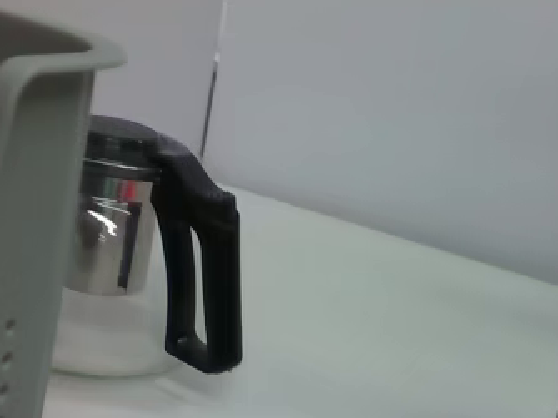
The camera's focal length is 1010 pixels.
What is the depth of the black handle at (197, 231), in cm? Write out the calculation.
Physical size ≈ 11.1 cm
Opposite edges: (190, 151), (210, 373)
Apparent size = sqrt((210 - 190)^2 + (373 - 151)^2) = 223 px
Depth = focal length * physical size / apparent size = 1010 * 11.1 / 223 = 50.3 cm
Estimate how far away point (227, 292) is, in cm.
49.6
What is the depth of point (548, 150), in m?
0.859
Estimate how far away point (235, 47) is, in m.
0.905
